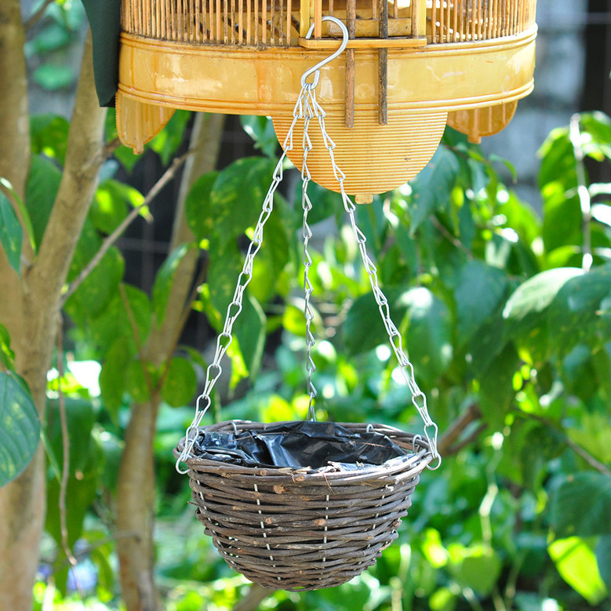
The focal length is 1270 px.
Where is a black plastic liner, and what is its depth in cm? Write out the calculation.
Pixel: (299, 447)
Opposite edges: (194, 445), (409, 452)
Apparent size = √((409 − 194)² + (452 − 445)²) = 215 px
Actual size ≈ 22.6 cm
Depth = focal length × actual size ÷ apparent size = 1270 × 22.6 ÷ 215 = 133.5 cm
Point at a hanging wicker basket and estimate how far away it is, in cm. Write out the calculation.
Pixel: (327, 487)
Opposite edges: (300, 589), (327, 16)
Apparent size = √((327 − 300)² + (589 − 16)²) = 574 px
Actual size ≈ 52.0 cm
Depth = focal length × actual size ÷ apparent size = 1270 × 52.0 ÷ 574 = 115.1 cm
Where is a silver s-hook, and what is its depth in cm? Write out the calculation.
Pixel: (330, 56)
Opposite edges: (304, 86), (341, 21)
Apparent size = √((341 − 304)² + (86 − 21)²) = 75 px
Actual size ≈ 6.6 cm
Depth = focal length × actual size ÷ apparent size = 1270 × 6.6 ÷ 75 = 111.8 cm
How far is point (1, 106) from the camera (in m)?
1.555
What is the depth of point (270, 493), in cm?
112.1
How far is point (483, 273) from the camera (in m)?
1.656
